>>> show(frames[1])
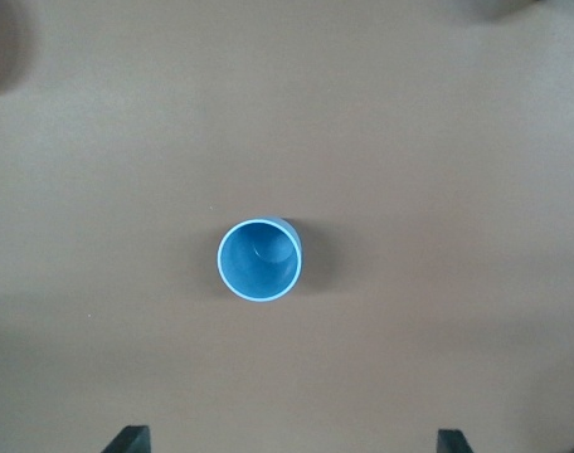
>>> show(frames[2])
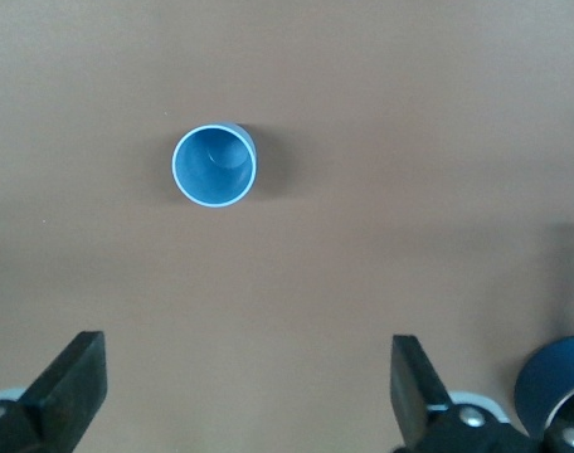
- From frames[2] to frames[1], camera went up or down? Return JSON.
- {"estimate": "up"}
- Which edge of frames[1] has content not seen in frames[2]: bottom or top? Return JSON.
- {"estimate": "top"}
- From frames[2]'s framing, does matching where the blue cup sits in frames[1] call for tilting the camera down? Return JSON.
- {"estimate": "no"}
